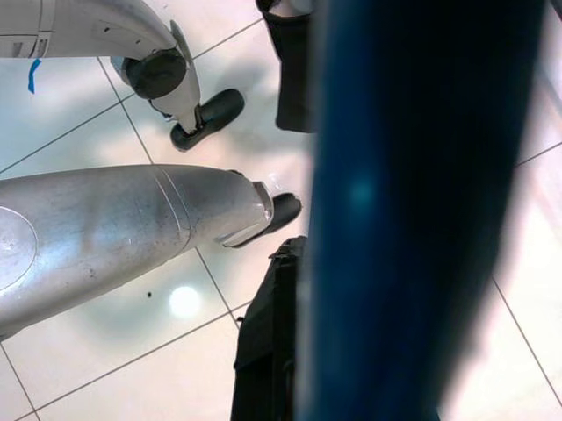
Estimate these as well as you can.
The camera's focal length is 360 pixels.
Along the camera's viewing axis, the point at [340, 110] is 4 in out.
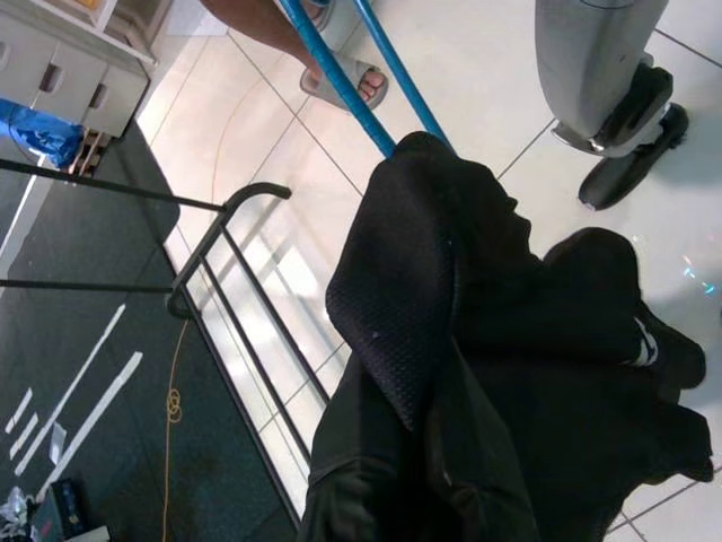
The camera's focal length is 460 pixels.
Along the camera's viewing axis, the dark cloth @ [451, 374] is 3 in out.
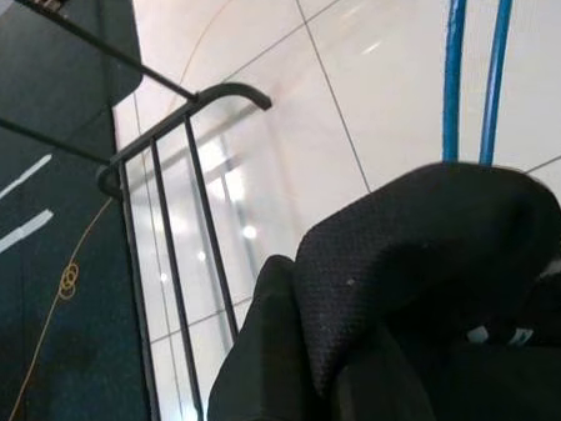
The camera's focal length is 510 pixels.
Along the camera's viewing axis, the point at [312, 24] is 44 in out.
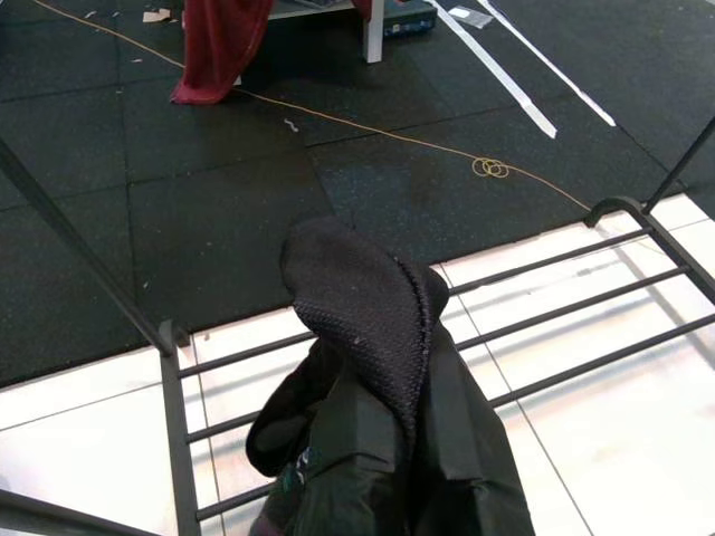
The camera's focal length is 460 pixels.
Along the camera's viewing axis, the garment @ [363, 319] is 3 in out.
